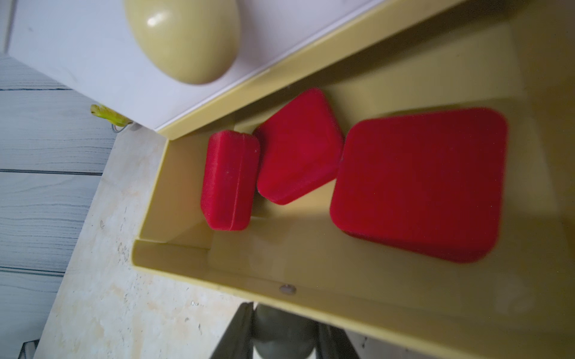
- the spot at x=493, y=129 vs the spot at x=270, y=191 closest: spot at x=493, y=129
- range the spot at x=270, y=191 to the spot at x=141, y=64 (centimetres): 8
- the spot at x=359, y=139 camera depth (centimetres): 9
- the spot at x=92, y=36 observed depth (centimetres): 7
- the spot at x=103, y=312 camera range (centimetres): 28
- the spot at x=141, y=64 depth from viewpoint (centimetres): 8
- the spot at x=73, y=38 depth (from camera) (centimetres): 7
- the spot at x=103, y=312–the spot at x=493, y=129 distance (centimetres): 42
